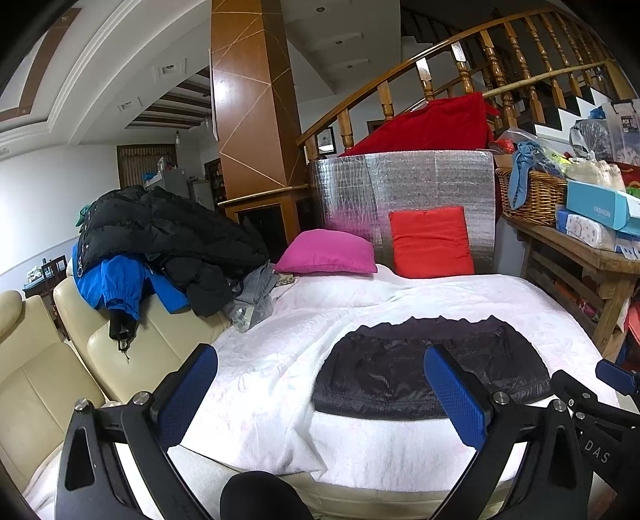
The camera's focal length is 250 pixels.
Q: How far does the camera sit from the surface at x=281, y=114?
[1] 4.123 m
[2] 1.052 m
[3] 8.164 m
[4] 2.083 m
A: 2
Q: i need the depth for the surface at x=239, y=327
[1] 1.563 m
[2] 2.890 m
[3] 0.845 m
[4] 0.457 m
A: 3
Q: What's the as-the-crow-flies distance from the surface at x=407, y=189 to the surface at x=233, y=192?
[1] 0.520 m
[2] 1.611 m
[3] 0.915 m
[4] 0.295 m
A: 3
Q: i need the depth for the surface at x=351, y=88
[1] 3.501 m
[2] 1.961 m
A: 1
